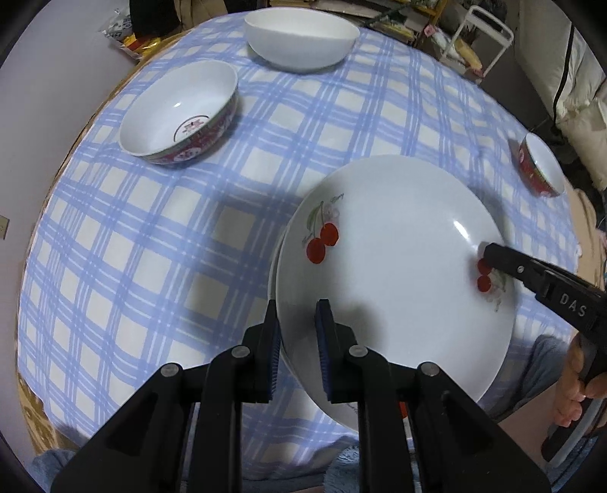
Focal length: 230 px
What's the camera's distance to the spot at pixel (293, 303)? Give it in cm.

approx. 11.8 cm

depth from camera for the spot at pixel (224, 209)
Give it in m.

approx. 0.176 m

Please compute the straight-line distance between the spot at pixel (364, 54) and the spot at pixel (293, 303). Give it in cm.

approx. 34.3 cm

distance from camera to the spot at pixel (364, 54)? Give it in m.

approx. 0.242 m

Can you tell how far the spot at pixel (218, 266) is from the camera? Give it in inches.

approx. 6.6 in

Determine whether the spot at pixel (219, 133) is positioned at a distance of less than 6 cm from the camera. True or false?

false

